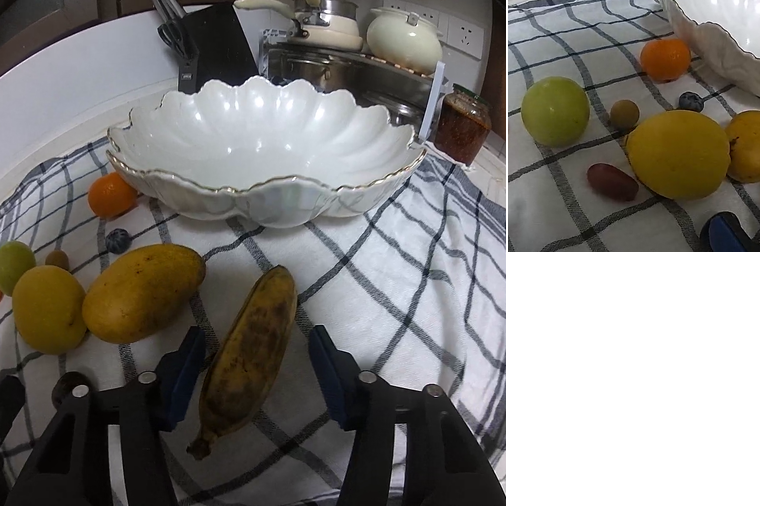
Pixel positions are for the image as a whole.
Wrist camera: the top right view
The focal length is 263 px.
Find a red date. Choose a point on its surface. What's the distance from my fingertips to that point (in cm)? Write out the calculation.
Where the fingertips would meet: at (601, 208), depth ≈ 13.1 cm
Red date: at (612, 182), depth ≈ 15.7 cm
Forward = object depth - fingertip depth = 15.7 - 13.1 = 2.6 cm
Right of the fingertips ≈ 0.7 cm
Down from the fingertips ≈ -0.9 cm
Total distance = sqrt(forward^2 + right^2 + down^2) = sqrt(2.6^2 + 0.7^2 + (-0.9)^2) = 2.8 cm
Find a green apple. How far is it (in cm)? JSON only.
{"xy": [556, 111], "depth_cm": 16.5}
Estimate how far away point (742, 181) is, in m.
0.159
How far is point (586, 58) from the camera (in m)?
0.270
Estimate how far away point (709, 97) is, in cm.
23.1
